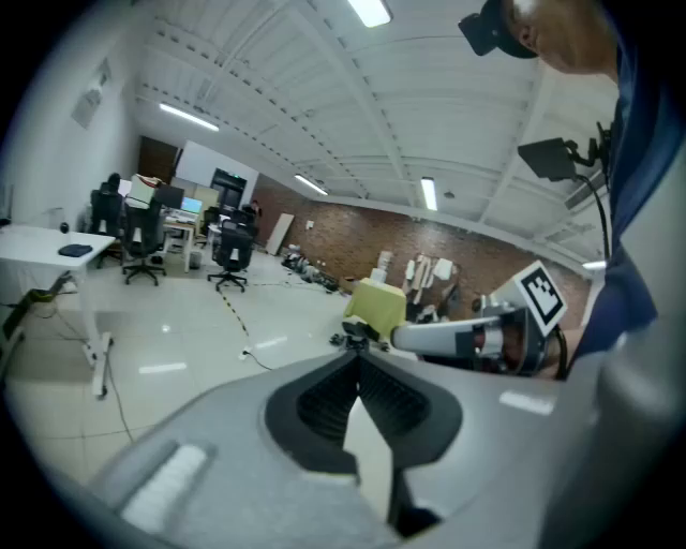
pixel (328, 222) vs pixel (287, 172) farther	pixel (328, 222)
pixel (328, 222) distance from pixel (287, 172)	1.97 m
pixel (374, 165) camera range	2.98 m
camera proximity pixel (342, 236) vs pixel (433, 173)	pixel (433, 173)
pixel (208, 297) camera distance	1.63 m
lens-to-pixel (366, 138) distance	2.25 m
dist pixel (208, 297) to pixel (366, 138)	3.32 m
